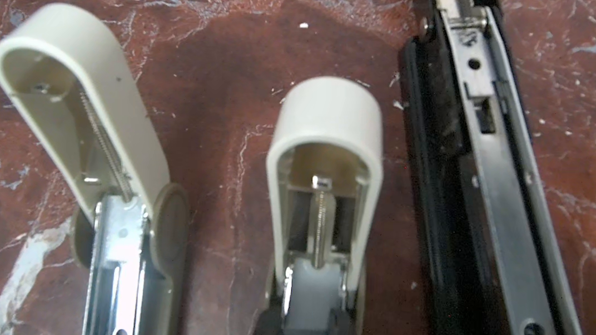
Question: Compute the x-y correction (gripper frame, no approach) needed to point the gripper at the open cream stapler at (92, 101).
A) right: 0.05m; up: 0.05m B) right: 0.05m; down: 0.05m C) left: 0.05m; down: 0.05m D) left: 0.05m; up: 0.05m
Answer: D)

